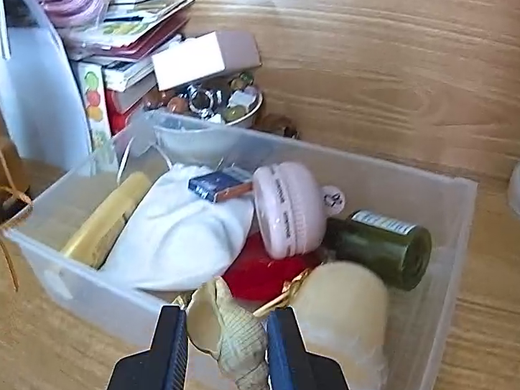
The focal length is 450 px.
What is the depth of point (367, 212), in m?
0.280
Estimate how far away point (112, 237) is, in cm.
30.3
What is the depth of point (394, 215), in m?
0.287
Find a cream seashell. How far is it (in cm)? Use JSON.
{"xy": [219, 324], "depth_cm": 11.9}
